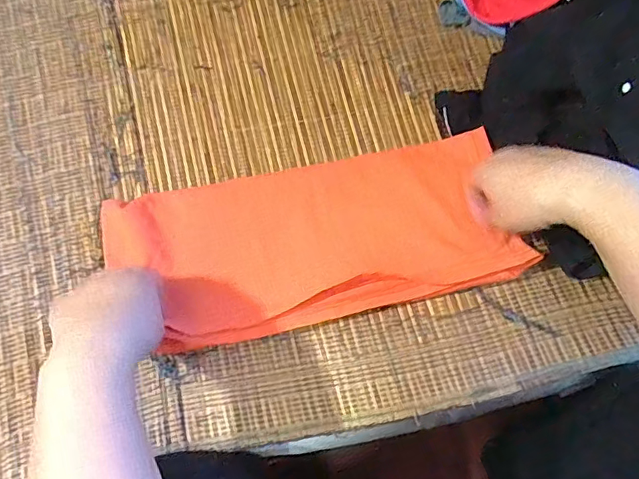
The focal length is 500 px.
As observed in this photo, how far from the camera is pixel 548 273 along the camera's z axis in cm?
45.2

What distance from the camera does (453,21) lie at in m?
0.526

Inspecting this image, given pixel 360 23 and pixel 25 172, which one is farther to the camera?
pixel 360 23

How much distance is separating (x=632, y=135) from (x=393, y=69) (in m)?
0.229

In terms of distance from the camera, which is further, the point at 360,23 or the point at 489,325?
the point at 360,23

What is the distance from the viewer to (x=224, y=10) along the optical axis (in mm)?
519

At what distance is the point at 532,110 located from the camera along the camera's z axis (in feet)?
1.481

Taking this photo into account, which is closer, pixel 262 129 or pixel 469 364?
pixel 469 364

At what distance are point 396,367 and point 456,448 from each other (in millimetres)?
377

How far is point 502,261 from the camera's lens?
43.8 centimetres

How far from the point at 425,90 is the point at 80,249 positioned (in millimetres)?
367

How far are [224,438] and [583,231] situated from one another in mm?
306

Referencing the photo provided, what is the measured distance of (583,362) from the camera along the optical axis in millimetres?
420

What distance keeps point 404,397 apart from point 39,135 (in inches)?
16.46

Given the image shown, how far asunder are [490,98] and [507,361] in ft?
0.819

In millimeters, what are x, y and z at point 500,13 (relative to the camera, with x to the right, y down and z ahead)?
(183, -229, 503)

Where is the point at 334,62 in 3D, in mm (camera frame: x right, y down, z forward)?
(16, -183, 513)

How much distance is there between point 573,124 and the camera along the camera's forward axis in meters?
0.421

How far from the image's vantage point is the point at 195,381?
16.53 inches

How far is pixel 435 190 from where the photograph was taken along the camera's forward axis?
457mm

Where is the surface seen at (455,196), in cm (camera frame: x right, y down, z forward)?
(12.4, -4.0, 45.5)

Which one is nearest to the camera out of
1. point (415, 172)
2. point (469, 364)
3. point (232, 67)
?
point (469, 364)

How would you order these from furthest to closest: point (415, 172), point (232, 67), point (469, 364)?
point (232, 67) > point (415, 172) > point (469, 364)
